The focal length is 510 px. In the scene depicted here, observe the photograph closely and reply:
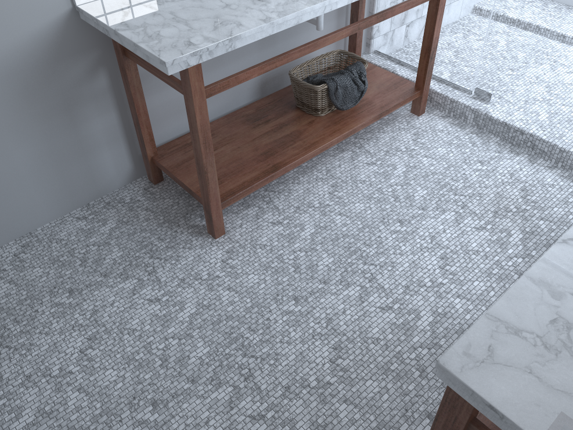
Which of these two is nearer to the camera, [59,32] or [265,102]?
[59,32]

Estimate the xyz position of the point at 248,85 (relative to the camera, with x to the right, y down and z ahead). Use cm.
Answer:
(-20, -69, 274)

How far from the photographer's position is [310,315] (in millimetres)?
1941

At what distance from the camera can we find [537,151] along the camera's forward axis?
2.61 meters

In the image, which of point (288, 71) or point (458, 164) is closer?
point (458, 164)

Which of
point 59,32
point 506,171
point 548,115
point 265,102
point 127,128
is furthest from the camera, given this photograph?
point 548,115

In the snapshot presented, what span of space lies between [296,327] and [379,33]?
434 cm

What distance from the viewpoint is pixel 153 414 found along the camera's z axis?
5.48 ft

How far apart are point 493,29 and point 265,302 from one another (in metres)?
4.14

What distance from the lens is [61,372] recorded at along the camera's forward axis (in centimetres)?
179

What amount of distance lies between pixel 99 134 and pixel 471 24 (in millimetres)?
4157

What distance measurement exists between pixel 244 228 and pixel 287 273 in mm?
325

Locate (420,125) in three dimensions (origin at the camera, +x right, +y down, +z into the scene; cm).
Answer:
(74, -50, 285)

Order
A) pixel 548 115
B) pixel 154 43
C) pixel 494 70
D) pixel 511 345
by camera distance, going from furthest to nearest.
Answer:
pixel 494 70, pixel 548 115, pixel 154 43, pixel 511 345

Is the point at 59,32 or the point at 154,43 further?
the point at 59,32

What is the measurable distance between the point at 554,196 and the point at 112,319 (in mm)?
2014

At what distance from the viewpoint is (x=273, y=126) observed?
2573 millimetres

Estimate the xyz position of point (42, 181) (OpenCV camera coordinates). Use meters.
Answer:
(-1.05, -0.15, 2.21)

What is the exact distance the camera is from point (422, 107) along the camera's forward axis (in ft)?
9.48

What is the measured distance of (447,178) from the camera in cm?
251

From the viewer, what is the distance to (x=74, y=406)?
1695 millimetres

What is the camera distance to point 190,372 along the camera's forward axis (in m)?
1.78

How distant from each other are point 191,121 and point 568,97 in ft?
11.3
